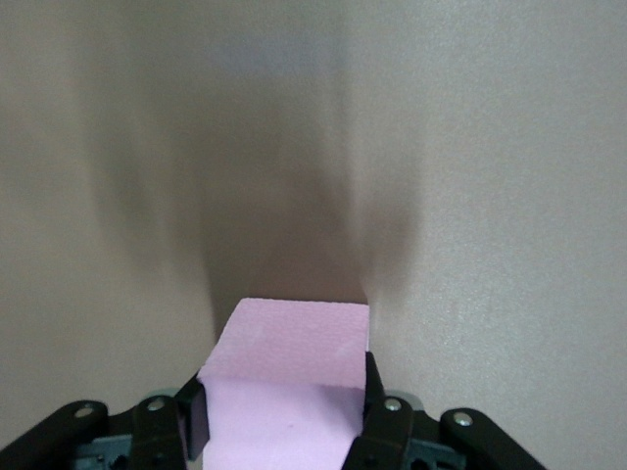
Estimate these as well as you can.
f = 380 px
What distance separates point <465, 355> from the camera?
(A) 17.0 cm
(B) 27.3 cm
(A)
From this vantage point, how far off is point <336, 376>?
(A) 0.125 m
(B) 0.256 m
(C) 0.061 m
(A)
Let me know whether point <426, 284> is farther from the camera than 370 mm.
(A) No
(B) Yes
(A)
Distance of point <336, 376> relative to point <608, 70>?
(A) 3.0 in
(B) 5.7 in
(B)
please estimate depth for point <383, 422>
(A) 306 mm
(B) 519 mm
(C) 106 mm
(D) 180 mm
(C)
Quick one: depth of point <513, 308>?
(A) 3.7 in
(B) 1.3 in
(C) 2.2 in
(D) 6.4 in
(D)
